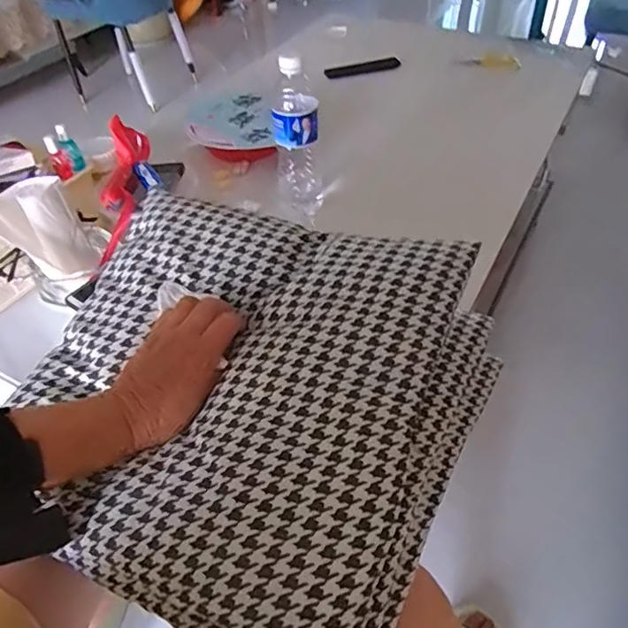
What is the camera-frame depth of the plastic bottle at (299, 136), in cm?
75.5
